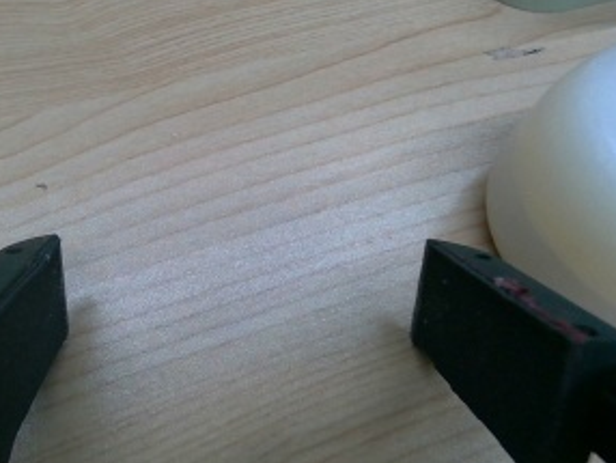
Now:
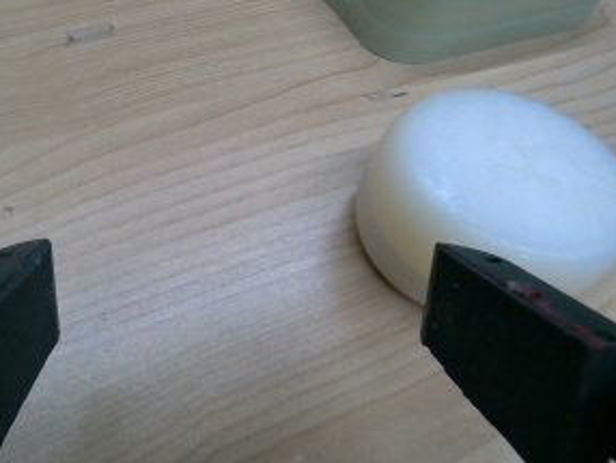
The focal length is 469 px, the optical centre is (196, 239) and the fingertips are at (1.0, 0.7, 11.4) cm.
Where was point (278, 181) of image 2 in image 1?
[379, 160]
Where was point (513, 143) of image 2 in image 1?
out of view
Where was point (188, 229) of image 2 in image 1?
[265, 218]
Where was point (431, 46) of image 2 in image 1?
out of view
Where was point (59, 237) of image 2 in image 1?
[102, 224]
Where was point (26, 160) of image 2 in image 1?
[65, 126]
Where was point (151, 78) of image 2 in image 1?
[216, 28]
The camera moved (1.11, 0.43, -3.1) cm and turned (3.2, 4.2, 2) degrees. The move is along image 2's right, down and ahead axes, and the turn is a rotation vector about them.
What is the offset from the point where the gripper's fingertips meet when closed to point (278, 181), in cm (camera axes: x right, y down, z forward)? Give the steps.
Same point in image 1: (379, 160)
Lens distortion: small
Without the rotation = (379, 160) rotated by (-3.2, -4.2, -2) degrees = (337, 183)
Parallax in x = 337 - 278 = 59 px
Pixels from centre = 337 - 196 = 141 px
Depth = (focal length * move right - pixels from centre * move ahead) / parallax = (469 * 1.11 - 141 * (-3.1)) / 59 = (520.59 - (-437.1)) / 59 = 957.69 / 59 = 16.2 cm
Right of the camera = (x - centre x) * depth / focal length = (278 - 196) * 16.2 / 469 = 2.8 cm
Down from the camera = (y - centre y) * depth / focal length = (181 - 239) * 16.2 / 469 = -2.0 cm
From the fingertips = (right, down, depth) - fingertips = (2.8, -2.0, 16.2) - (1.0, 0.7, 11.4) = (1.8, -2.7, 4.8) cm
Between the fingers? no
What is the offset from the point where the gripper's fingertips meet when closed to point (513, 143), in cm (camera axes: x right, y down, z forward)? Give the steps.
Same point in image 1: out of view, so can't triangulate
Depth by eye ~ 12.1 cm
Right of the camera = (x - centre x) * depth / focal length = (513 - 196) * 12.1 / 469 = 8.2 cm
Down from the camera = (y - centre y) * depth / focal length = (143 - 239) * 12.1 / 469 = -2.5 cm
From the fingertips = (right, down, depth) - fingertips = (8.2, -2.5, 12.1) - (1.0, 0.7, 11.4) = (7.2, -3.2, 0.7) cm
Between the fingers? no
